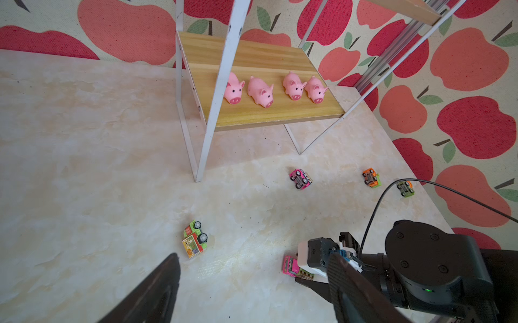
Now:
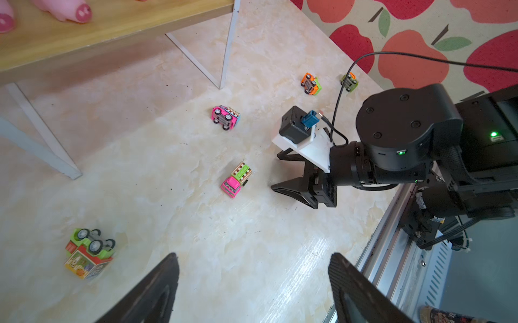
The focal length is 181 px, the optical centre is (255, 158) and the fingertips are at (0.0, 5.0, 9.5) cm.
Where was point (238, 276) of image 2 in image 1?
[281, 316]
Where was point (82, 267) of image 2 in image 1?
[191, 249]
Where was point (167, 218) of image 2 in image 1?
[243, 239]
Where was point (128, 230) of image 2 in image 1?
[216, 235]
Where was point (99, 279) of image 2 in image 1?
[191, 263]
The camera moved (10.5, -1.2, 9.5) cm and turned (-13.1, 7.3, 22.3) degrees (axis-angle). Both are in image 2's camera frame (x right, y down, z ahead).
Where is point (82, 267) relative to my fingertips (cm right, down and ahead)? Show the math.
Same point in image 1: (191, 249)
Lens distortion: small
Without the rotation = (191, 249) rotated by (13.1, -7.3, -22.3) degrees = (202, 225)
Shift in x = 202 - 82 = 120 px
Pixels from centre = 202 - 255 = -53 px
Depth = (focal length · move right - pixels from centre · move ahead) / shift = (181 · 10.5 - (-53) · 9.5) / 120 = (1900.5 - (-503.5)) / 120 = 2404 / 120 = 20.0 cm
Right of the camera ≈ -19.1 cm
Down from the camera ≈ 11.4 cm
From the fingertips = (right, down, depth) - fingertips = (-19.1, 11.4, 20.0) - (0.0, 5.0, 9.5) = (-19.1, 6.4, 10.5) cm
Between the fingers? no
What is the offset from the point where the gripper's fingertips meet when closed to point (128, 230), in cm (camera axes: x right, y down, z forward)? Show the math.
Same point in image 1: (216, 235)
Lens distortion: small
Without the rotation = (216, 235) rotated by (13.1, -7.3, -22.3) degrees = (219, 205)
Shift in x = 219 - 128 = 91 px
Pixels from centre = 219 - 255 = -36 px
Depth = (focal length · move right - pixels from centre · move ahead) / shift = (181 · 10.5 - (-36) · 9.5) / 91 = (1900.5 - (-342)) / 91 = 2242.5 / 91 = 24.6 cm
Right of the camera ≈ -17.3 cm
Down from the camera ≈ 9.2 cm
From the fingertips = (right, down, depth) - fingertips = (-17.3, 9.2, 24.6) - (0.0, 5.0, 9.5) = (-17.3, 4.2, 15.1) cm
Between the fingers? no
